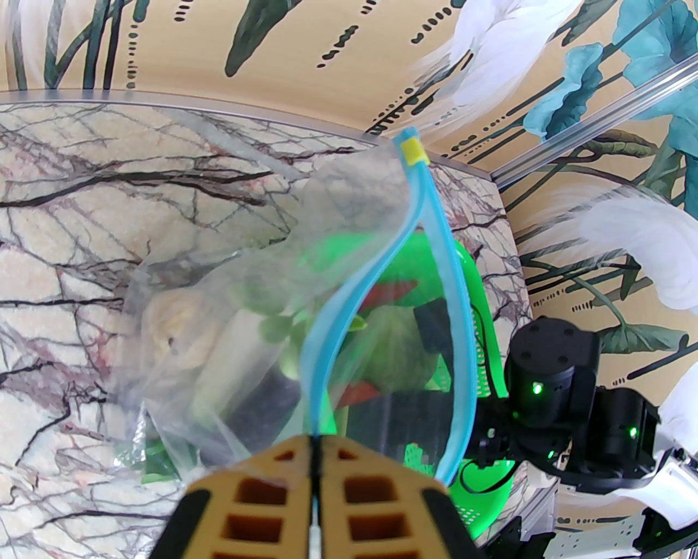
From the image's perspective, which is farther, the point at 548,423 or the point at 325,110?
the point at 325,110

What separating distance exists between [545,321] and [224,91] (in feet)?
1.435

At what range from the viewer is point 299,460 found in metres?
0.074

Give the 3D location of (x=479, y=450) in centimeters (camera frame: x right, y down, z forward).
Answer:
(12.9, 14.4, 24.0)

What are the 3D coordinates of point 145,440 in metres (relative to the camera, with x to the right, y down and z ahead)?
(-0.150, 0.150, 0.265)

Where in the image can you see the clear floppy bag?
(229,283)

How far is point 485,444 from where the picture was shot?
0.780 feet

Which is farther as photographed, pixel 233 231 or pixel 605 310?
pixel 605 310

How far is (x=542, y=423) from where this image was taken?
19.6 cm

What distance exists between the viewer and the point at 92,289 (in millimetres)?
283

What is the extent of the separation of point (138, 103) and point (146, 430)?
353 mm

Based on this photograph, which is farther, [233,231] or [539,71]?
[539,71]

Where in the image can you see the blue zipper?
[328,327]

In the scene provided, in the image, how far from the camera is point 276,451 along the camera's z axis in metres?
0.078

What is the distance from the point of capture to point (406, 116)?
21.30 inches

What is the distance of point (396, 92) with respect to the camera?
478 mm

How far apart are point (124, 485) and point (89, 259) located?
0.690 feet

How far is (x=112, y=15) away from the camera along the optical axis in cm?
25.1

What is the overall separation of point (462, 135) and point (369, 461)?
0.669 meters
